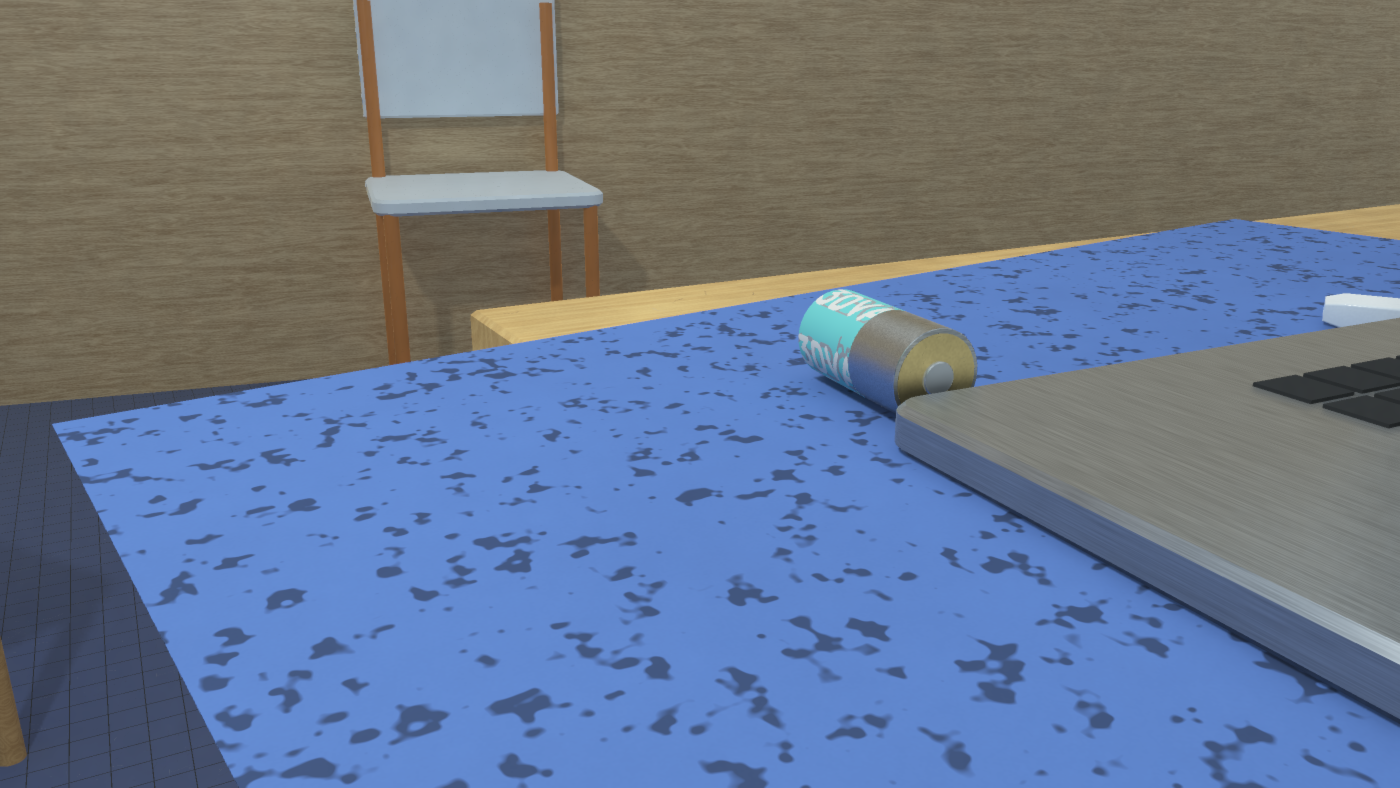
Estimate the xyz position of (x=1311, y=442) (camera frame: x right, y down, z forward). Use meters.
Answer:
(0.133, 0.011, 0.234)

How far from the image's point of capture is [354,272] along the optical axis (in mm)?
2448

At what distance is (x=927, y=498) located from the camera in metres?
0.235

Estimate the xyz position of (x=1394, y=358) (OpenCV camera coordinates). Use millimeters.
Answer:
(191, -10, 297)

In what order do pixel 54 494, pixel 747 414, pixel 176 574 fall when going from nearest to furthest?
pixel 176 574
pixel 747 414
pixel 54 494

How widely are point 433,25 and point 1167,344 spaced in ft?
7.214

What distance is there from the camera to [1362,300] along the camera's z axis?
377 millimetres

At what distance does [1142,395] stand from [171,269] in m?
2.423

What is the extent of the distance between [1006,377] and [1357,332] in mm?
107

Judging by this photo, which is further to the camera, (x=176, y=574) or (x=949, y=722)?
(x=176, y=574)

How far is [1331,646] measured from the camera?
16.3 centimetres

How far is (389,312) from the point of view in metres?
2.421

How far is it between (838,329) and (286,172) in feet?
7.535

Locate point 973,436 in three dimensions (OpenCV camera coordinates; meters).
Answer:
(0.060, 0.009, 0.237)

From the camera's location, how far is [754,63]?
8.540ft

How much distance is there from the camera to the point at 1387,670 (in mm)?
155

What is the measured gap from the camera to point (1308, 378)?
275 mm

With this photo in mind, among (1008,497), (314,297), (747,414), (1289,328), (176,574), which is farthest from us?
(314,297)

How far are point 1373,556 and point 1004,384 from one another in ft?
0.338

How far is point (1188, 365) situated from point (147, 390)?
2.489 meters

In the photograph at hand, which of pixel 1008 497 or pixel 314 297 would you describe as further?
pixel 314 297

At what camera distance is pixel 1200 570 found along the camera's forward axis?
0.600 feet

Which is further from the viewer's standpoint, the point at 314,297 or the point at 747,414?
the point at 314,297
